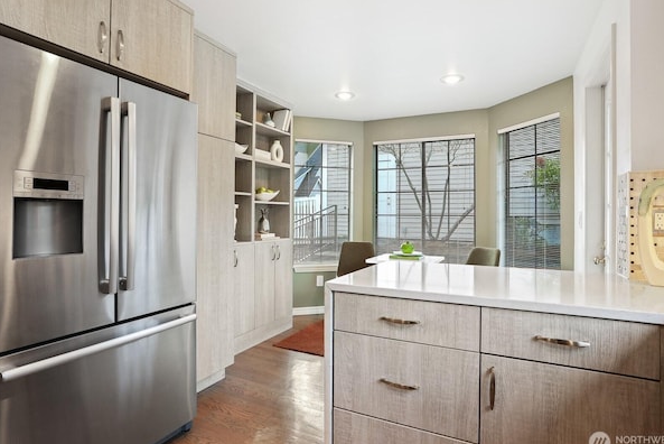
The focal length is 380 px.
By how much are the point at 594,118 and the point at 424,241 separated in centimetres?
248

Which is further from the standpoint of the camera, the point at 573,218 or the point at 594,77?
the point at 573,218

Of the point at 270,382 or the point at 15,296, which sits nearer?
the point at 15,296

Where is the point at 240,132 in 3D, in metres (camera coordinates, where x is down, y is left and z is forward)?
(-0.86, 0.88, 3.66)

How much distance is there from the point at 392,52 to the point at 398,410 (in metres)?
2.51

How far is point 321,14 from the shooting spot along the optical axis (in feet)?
7.77

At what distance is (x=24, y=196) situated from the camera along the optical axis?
1.40m

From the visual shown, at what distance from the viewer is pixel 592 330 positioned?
113cm

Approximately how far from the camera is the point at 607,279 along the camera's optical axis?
5.42 feet

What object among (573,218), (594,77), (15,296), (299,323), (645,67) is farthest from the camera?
(299,323)

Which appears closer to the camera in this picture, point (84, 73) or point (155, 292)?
point (84, 73)

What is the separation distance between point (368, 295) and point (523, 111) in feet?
11.0

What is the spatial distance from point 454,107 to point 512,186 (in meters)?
1.13

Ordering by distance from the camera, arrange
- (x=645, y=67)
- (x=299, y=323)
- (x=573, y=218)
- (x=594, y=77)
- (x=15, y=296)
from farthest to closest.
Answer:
1. (x=299, y=323)
2. (x=573, y=218)
3. (x=594, y=77)
4. (x=645, y=67)
5. (x=15, y=296)

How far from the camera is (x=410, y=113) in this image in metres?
4.76

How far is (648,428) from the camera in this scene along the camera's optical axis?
3.56 ft

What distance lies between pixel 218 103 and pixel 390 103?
2167 millimetres

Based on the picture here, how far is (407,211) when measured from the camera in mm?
4998

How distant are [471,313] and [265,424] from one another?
159 cm

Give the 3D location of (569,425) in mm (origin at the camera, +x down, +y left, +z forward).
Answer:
(620, -724, 1160)

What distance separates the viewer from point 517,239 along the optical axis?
411cm

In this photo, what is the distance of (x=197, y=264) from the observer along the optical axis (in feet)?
8.51

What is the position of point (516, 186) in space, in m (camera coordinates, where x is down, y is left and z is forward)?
(-0.38, -2.01, 4.12)
